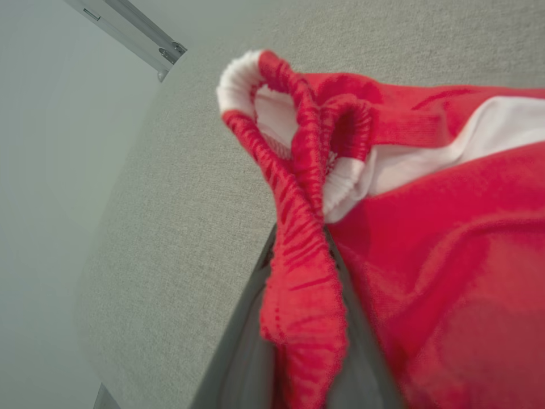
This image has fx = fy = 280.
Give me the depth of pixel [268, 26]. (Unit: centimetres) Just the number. 31
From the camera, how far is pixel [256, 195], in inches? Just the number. 8
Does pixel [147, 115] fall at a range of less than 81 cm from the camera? Yes
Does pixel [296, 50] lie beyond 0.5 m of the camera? No
